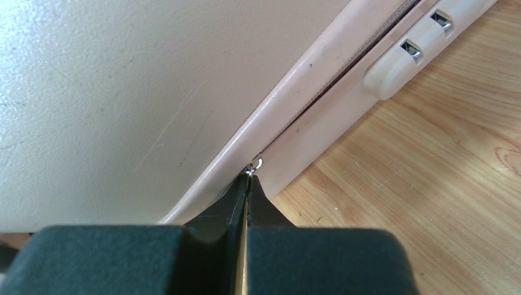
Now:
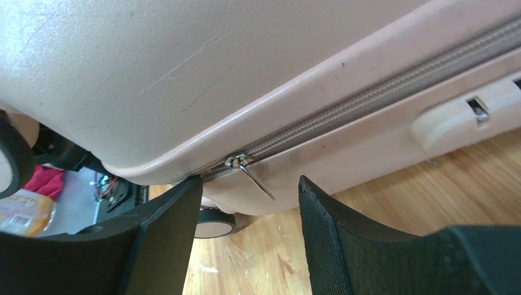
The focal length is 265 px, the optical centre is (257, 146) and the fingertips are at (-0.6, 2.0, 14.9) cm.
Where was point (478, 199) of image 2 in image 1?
[422, 111]
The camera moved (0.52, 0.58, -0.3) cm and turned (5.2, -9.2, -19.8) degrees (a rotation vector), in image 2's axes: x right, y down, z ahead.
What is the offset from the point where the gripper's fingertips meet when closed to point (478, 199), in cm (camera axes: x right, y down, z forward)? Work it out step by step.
Match in image 1: (422, 111)
Lens distortion: small
Without the rotation = (422, 111) rotated by (-5.2, 9.2, 19.8) degrees = (486, 205)
Parallax in x = 486 - 478 = 8 px, too small to triangulate
Depth ≈ 17.4 cm
Right of the camera ≈ 14.7 cm
Down from the camera ≈ 3.5 cm
Offset = (right, down, depth) - fingertips = (14.7, 3.5, 17.4) - (-0.6, 2.0, 14.9) = (15.3, 1.5, 2.5) cm
Between the fingers? no
